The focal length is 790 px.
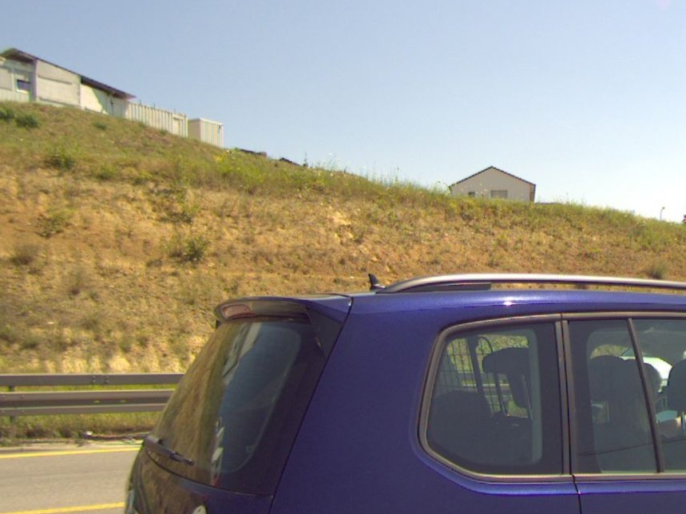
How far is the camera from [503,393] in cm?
218

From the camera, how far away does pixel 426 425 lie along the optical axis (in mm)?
2945

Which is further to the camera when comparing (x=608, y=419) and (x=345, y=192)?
(x=345, y=192)

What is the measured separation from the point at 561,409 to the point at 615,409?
58.4 inches

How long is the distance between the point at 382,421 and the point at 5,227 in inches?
690

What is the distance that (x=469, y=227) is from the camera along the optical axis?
2566cm

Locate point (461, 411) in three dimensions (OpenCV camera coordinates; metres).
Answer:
(0.46, 0.58, 3.00)

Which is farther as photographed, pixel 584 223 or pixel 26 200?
pixel 584 223

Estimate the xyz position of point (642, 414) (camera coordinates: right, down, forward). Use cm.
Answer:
(82, 41, 204)

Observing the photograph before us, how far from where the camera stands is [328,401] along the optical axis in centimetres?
168

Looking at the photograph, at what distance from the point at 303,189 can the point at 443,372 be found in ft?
72.0

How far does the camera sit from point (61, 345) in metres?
16.1

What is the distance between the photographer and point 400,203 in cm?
2535

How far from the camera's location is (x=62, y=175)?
21767 mm

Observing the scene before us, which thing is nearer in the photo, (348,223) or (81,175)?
(81,175)

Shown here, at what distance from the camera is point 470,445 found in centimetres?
288

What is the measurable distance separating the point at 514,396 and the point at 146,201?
20711 mm

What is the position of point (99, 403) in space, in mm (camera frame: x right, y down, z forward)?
(-685, 411, 2412)

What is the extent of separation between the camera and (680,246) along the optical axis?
29297mm

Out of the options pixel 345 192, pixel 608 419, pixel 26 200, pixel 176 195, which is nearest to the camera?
pixel 608 419

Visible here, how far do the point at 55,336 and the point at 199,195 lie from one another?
7.45m

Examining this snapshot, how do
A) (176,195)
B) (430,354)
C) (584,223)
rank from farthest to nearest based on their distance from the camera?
(584,223) → (176,195) → (430,354)

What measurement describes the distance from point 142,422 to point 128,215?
19.2 m
